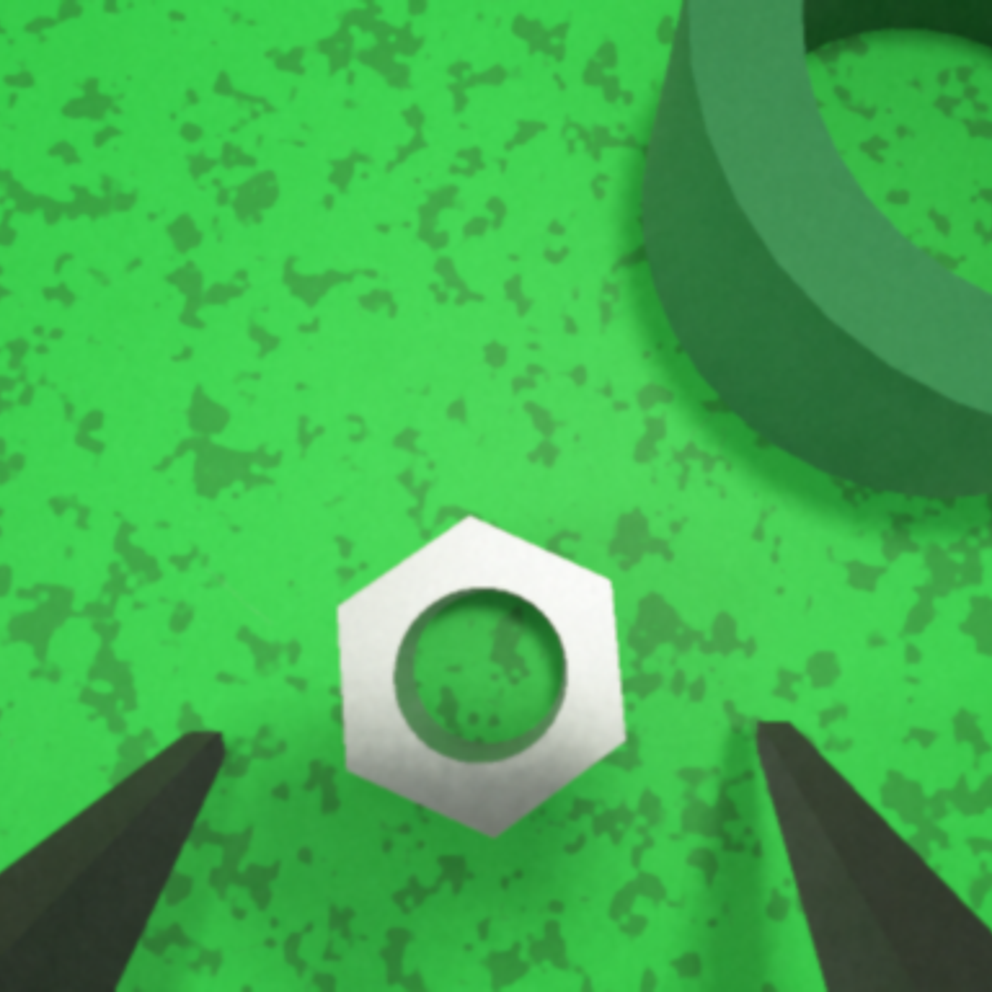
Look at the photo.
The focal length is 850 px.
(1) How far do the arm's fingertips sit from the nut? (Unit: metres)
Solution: approximately 0.011 meters
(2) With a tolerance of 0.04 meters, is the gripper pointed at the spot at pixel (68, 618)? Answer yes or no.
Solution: no
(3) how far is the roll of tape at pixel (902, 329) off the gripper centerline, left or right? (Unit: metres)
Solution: right by 0.051 meters
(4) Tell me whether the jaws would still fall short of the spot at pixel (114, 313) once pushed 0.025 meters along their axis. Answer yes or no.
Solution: yes
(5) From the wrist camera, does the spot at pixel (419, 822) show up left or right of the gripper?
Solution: left
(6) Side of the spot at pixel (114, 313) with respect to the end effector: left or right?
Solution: left
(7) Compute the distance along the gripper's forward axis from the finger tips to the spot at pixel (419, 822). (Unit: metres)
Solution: approximately 0.005 meters
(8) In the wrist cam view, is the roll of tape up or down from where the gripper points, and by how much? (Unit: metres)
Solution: up by 0.060 meters
